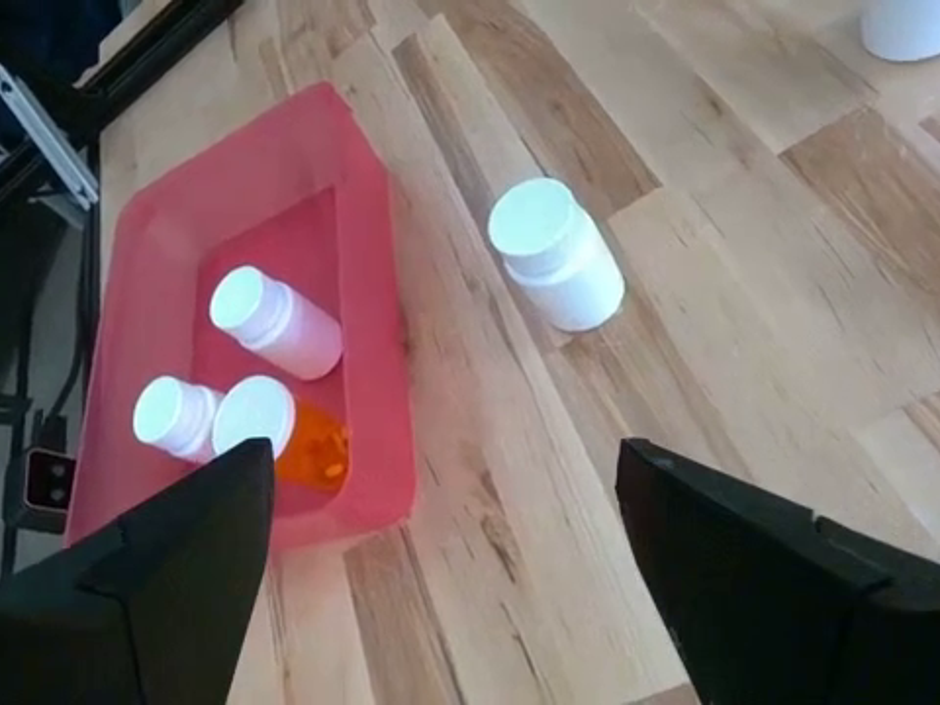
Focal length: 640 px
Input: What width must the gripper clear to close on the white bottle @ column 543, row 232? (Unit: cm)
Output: ~3.7 centimetres
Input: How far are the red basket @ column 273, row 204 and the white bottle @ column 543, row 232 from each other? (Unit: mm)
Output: ~253 millimetres
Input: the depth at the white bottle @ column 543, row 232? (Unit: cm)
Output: ~24.4 centimetres
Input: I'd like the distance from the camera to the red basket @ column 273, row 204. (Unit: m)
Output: ~0.445 metres
